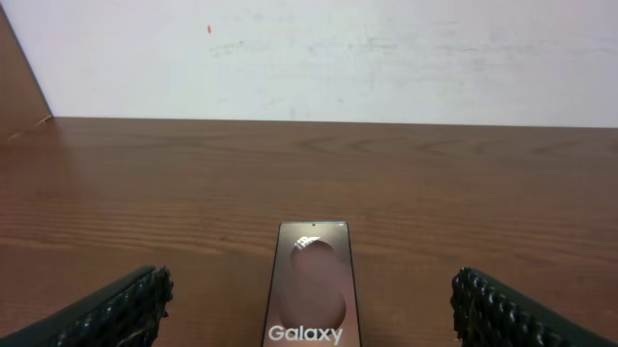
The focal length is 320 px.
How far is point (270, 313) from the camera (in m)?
0.257
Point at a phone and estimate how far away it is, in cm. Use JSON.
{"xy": [312, 309], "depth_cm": 25.9}
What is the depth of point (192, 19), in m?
0.540
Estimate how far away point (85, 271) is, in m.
0.303
